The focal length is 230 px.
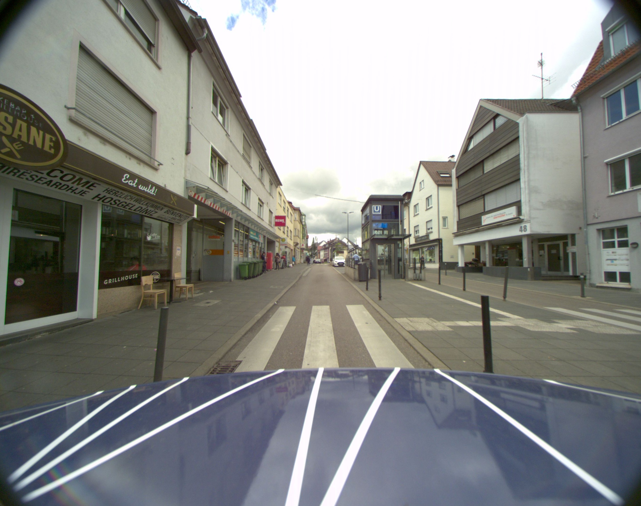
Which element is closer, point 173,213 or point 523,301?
point 173,213

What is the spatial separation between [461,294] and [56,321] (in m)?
12.0

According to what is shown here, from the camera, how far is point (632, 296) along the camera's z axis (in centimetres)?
891

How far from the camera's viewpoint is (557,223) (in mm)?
13498

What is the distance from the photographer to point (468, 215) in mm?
19817

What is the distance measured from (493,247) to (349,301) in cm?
1901

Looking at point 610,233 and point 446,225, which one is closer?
point 610,233

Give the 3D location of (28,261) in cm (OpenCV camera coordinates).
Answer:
(-904, 18, 694)

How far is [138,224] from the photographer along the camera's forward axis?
5.95 meters

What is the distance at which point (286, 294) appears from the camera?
9.61m

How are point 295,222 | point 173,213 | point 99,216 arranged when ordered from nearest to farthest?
1. point 99,216
2. point 173,213
3. point 295,222

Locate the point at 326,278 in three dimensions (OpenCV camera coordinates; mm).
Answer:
(317, 1631, 16155)

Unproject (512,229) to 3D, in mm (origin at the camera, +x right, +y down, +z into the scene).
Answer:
(12562, -1728, 14823)

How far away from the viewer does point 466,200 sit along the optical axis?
1983 centimetres

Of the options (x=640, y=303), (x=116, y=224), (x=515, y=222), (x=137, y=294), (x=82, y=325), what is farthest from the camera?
(x=515, y=222)

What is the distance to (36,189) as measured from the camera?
3647mm

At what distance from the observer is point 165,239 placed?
7.12 meters

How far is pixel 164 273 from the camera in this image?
708 cm

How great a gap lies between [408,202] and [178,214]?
1216 inches

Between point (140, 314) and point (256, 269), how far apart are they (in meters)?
8.40

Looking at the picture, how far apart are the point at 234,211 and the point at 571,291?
1628cm

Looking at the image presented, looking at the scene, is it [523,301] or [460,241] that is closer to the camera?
[523,301]

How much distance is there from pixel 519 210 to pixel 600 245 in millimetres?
4764
